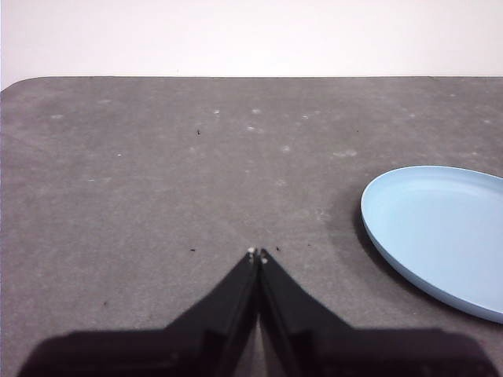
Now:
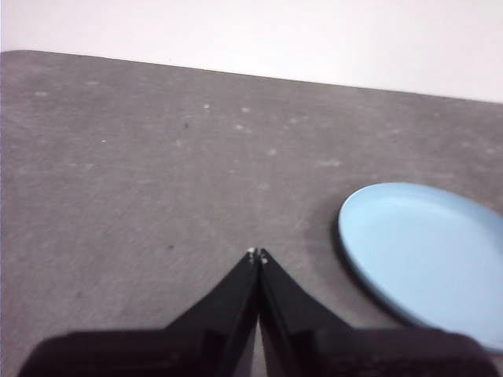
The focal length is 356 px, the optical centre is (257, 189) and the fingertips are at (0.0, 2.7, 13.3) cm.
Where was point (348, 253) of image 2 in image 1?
[374, 240]
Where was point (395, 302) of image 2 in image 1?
[427, 286]
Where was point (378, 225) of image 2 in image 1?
[402, 210]
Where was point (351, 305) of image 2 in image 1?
[383, 292]
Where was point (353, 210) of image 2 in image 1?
[374, 197]
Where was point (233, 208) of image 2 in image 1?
[251, 207]
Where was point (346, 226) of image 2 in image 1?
[368, 214]
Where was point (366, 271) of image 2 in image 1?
[393, 257]
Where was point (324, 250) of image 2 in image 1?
[348, 239]
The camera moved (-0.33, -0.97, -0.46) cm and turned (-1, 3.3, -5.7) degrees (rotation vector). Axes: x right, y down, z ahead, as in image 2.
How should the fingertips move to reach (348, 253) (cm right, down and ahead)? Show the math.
Match in image 1: (374, 240)
Lens distortion: small
Corrected for the turn = (374, 240) rotated by (1, -3.3, 5.7) degrees = (346, 243)
Disparity in y = 243 − 253 = -10 px
Pixels from centre = 243 − 189 = 54 px
Depth = (focal length × move down − pixels from centre × move ahead) / disparity = (356 × (-0.97) − 54 × (-0.46)) / (-10) = (-345.32 − (-24.84)) / (-10) = -320.48 / (-10) = 32.0 cm
Right of the camera = (x − centre x) × depth / focal length = (348 − 257) × 32.0 / 356 = 8.2 cm
Down from the camera = (y − centre y) × depth / focal length = (253 − 189) × 32.0 / 356 = 5.8 cm
From the fingertips = (right, down, depth) − fingertips = (8.2, 5.8, 32.0) − (0.0, 2.7, 13.3) = (8.2, 3.1, 18.7) cm
Is that point where the fingertips would close? no
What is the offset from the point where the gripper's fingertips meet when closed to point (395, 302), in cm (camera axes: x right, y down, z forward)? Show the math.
Match in image 1: (427, 286)
Lens distortion: small, but the parallax is too slight for a reliable depth
Depth by eye ≈ 27.0 cm
Right of the camera = (x − centre x) × depth / focal length = (395 − 257) × 27.0 / 356 = 10.5 cm
Down from the camera = (y − centre y) × depth / focal length = (302 − 189) × 27.0 / 356 = 8.6 cm
From the fingertips = (right, down, depth) − fingertips = (10.5, 8.6, 27.0) − (0.0, 2.7, 13.3) = (10.5, 5.9, 13.7) cm
Is that point where the fingertips would close? no
